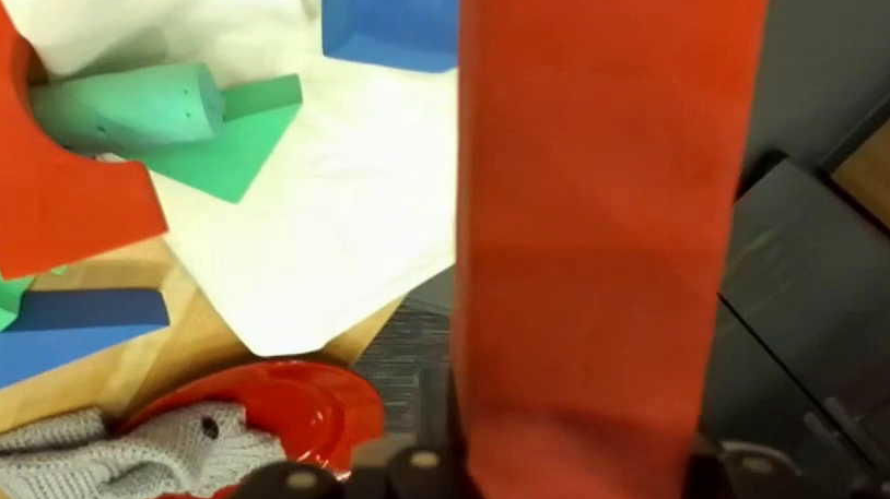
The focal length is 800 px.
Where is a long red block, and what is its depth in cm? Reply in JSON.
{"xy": [604, 217], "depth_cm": 11.5}
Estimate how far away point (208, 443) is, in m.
0.660
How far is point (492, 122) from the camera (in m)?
0.112
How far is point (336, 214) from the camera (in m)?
0.517
